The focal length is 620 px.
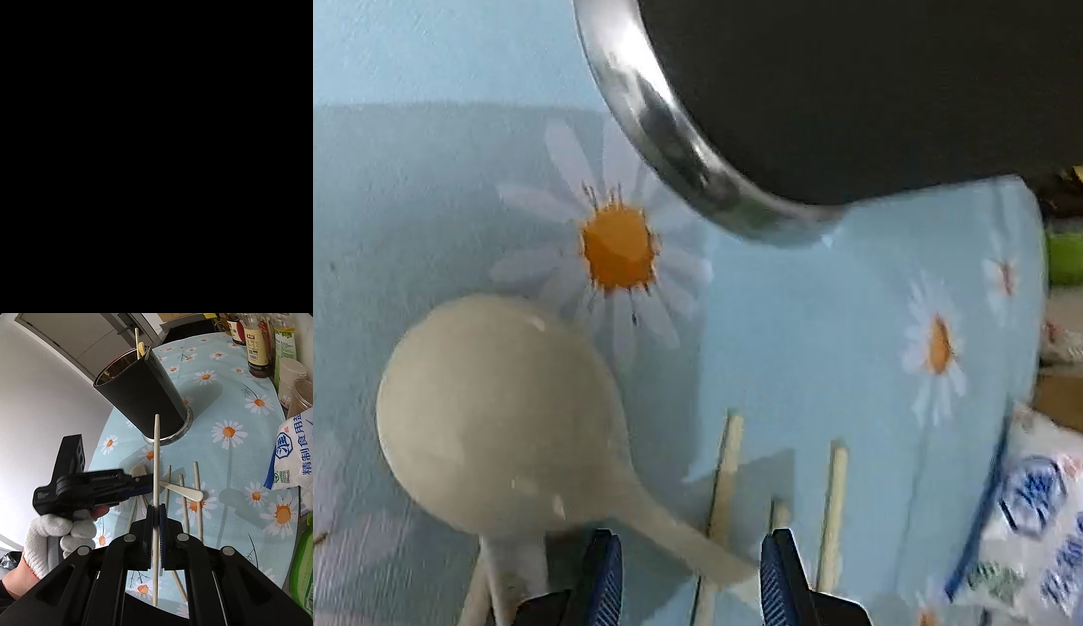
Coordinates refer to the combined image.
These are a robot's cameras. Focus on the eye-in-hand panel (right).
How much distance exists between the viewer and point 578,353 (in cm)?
10.7

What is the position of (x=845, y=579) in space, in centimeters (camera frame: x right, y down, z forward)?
(4.8, 8.5, 18.2)

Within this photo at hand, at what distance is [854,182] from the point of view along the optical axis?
145 millimetres

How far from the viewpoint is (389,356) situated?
0.10 metres

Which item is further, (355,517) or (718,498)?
(718,498)

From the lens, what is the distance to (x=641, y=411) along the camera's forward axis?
5.21 inches

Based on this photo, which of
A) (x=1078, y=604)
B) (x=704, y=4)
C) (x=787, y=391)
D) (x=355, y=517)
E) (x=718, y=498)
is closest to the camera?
(x=355, y=517)

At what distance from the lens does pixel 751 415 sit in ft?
0.51

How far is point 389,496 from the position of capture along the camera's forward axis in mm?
93

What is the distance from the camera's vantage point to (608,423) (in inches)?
4.28

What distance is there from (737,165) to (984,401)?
7.58 inches

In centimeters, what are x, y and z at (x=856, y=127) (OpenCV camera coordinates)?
(3.3, -3.9, 12.2)

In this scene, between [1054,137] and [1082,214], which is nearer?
[1054,137]

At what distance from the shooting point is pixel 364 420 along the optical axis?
92mm

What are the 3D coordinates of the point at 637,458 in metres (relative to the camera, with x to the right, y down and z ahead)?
(-0.013, 0.031, 0.130)

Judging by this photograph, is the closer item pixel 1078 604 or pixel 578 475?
pixel 578 475

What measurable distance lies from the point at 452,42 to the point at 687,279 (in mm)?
75

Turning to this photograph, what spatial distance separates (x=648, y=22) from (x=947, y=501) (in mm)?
215

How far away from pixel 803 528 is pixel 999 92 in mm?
127

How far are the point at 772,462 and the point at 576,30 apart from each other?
0.390 feet

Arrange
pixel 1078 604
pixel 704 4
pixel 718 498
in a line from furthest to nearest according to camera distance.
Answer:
pixel 1078 604
pixel 718 498
pixel 704 4

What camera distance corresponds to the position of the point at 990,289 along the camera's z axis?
0.926 ft
